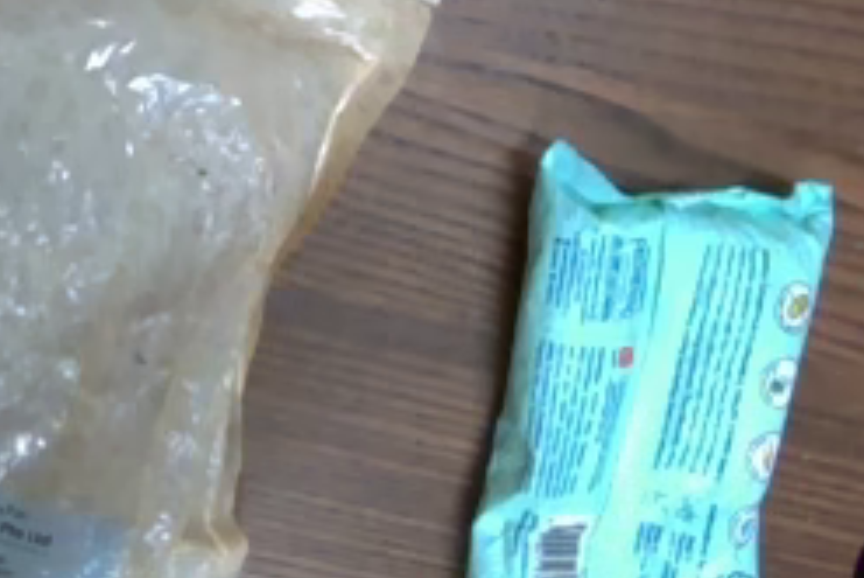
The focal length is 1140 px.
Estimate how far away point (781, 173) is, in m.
0.307
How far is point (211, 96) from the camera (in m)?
0.254
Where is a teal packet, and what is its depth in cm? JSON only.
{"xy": [673, 274], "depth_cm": 27.5}
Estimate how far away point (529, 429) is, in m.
0.280
